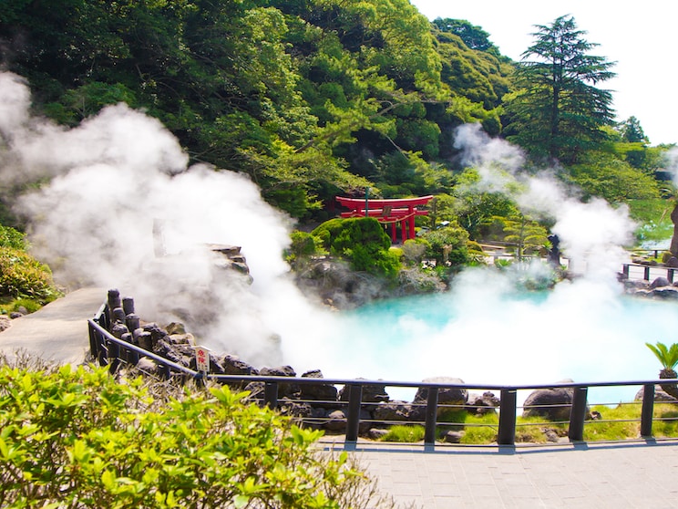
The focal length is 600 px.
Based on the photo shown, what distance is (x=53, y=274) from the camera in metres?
14.6

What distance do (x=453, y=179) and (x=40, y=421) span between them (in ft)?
98.0

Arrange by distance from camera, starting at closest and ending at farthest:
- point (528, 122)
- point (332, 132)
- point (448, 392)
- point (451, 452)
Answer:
point (451, 452) < point (448, 392) < point (332, 132) < point (528, 122)

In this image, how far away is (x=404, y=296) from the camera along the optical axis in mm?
20566

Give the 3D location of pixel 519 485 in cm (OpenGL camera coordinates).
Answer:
(159, -202, -524)

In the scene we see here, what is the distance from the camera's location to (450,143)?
121ft

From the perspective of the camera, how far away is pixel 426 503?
4823mm

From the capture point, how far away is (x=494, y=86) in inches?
1796

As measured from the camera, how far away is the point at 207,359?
5.33 metres

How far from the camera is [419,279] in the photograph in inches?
823

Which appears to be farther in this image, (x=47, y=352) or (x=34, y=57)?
(x=34, y=57)

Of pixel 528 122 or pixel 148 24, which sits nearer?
pixel 148 24

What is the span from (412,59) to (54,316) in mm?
27401

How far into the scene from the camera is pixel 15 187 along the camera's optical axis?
52.4 ft

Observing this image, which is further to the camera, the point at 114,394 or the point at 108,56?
the point at 108,56

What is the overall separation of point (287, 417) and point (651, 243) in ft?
114

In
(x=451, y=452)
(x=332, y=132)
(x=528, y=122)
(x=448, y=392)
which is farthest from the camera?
(x=528, y=122)

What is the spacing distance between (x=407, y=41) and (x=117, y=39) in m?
19.8

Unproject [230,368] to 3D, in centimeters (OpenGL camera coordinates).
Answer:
(-154, -161, -864)

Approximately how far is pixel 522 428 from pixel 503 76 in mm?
46207

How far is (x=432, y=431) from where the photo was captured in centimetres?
610

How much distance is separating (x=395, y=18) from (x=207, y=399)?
3354cm

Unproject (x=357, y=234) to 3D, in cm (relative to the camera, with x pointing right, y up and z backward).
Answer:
(63, 65, -2001)
